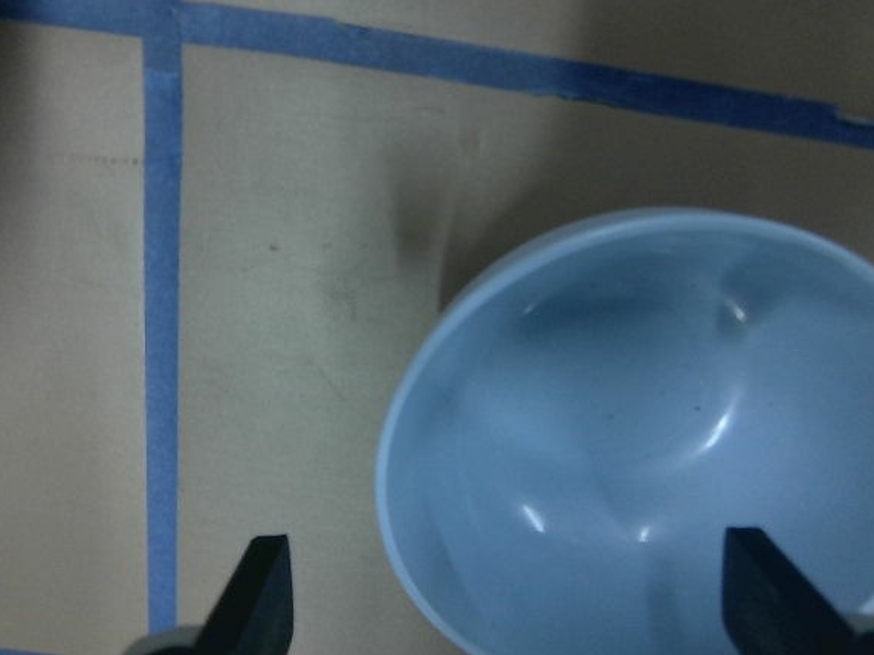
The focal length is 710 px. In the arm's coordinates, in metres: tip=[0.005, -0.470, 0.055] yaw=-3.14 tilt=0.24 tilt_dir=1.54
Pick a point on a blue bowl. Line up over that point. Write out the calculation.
Blue bowl: pixel (654, 380)
Going straight down, the gripper lands at: (491, 433)
Gap right in the image ~ 0.048 m
Gap up in the image ~ 0.011 m
Image right, in the arm's axes = (cos(yaw), sin(yaw)) = (cos(-3.14), sin(-3.14)) = (-1.000, -0.002)
Image up, in the arm's axes = (-sin(yaw), cos(yaw)) = (0.002, -1.000)
Move = gap right * image right + gap up * image up = 0.048 * (-1.000, -0.002) + 0.011 * (0.002, -1.000) = (-0.048, -0.011) m
New position = tip + move = (0.005, -0.470) + (-0.048, -0.011) = (-0.043, -0.481) m
Distance to move = sqrt((-0.048)**2 + (-0.011)**2) = 0.049 m
Lined up already (within 0.02 m)? 0.049 >= 0.02, so no
